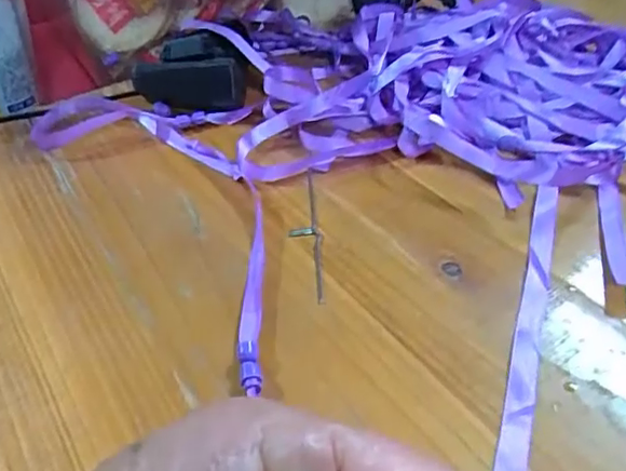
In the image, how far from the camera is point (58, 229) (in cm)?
32.9

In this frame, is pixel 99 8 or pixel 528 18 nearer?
pixel 528 18

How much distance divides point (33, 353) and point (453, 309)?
18.0 centimetres

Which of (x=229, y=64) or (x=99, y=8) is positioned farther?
(x=99, y=8)

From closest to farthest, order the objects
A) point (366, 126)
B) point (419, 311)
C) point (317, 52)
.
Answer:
point (419, 311), point (366, 126), point (317, 52)

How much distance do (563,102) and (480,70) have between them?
60mm

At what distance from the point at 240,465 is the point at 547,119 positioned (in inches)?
12.09

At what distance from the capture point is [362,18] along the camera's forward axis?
1.498 ft

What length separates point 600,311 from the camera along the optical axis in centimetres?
26.3

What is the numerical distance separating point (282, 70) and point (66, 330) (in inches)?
8.29

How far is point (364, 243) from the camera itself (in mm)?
304

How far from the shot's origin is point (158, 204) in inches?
13.27

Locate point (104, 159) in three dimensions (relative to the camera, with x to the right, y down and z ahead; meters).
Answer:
(-0.129, -0.047, 0.383)

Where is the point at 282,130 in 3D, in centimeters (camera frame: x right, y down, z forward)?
(-1.9, -6.5, 38.3)

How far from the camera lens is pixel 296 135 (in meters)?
0.39

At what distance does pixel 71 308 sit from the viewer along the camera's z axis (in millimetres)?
280

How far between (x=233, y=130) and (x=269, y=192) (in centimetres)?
8.2

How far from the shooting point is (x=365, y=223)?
316 mm

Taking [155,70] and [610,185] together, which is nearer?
[610,185]

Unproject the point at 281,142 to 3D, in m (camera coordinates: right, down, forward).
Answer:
(-0.020, -0.058, 0.382)

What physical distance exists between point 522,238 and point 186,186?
0.18 m

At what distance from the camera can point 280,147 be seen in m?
0.38

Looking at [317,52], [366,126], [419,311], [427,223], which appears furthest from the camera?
[317,52]
